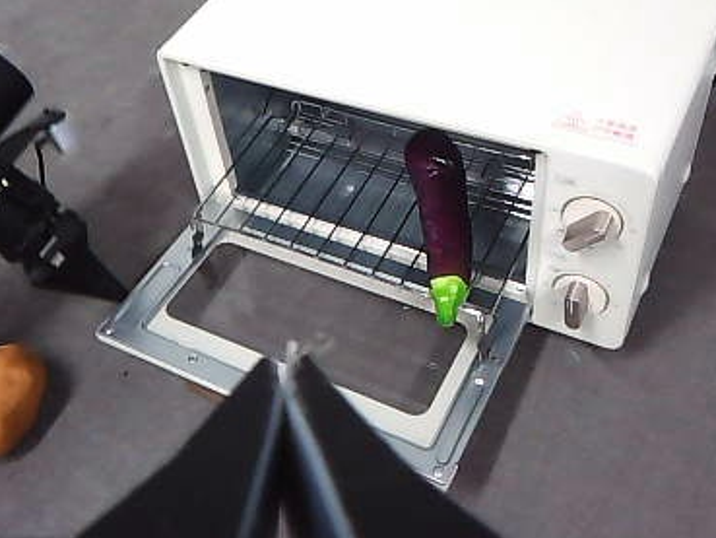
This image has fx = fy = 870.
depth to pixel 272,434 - 10.7 centimeters
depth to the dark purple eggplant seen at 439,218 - 61.6 centimeters
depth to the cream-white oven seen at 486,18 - 62.6 centimeters
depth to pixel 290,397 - 11.4 centimeters
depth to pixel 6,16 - 103.8 centimeters
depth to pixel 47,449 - 65.3 centimeters
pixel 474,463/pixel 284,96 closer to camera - Pixel 474,463
